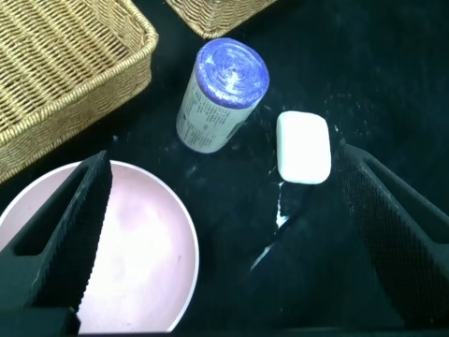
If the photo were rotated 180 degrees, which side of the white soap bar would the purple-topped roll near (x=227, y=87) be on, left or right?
right
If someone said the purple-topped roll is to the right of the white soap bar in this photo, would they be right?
no
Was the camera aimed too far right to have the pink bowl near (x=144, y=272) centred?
yes
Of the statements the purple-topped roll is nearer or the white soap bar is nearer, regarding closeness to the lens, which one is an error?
the white soap bar is nearer
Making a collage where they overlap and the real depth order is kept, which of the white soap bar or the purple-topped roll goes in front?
the purple-topped roll
